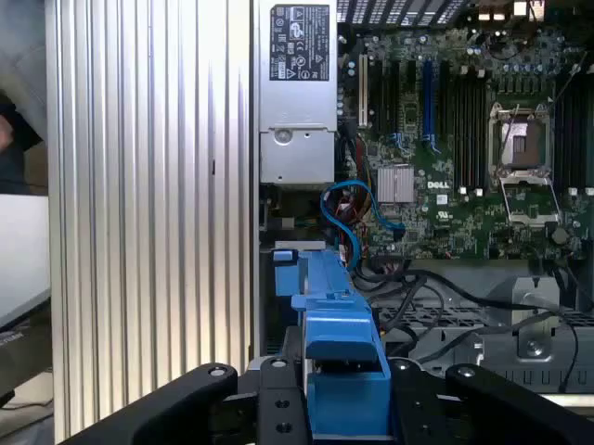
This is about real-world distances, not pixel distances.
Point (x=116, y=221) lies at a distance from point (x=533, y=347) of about 49.7 centimetres.
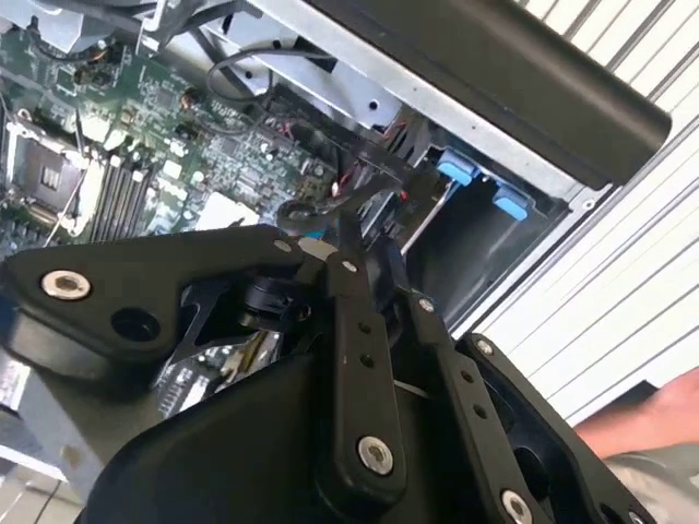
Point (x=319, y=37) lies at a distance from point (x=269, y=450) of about 15.1 centimetres.
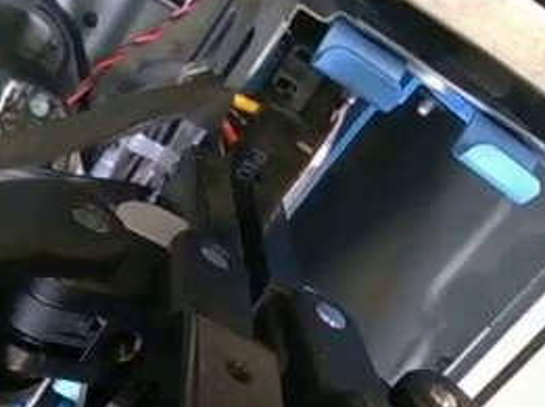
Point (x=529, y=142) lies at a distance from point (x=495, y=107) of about 1.0 centimetres.
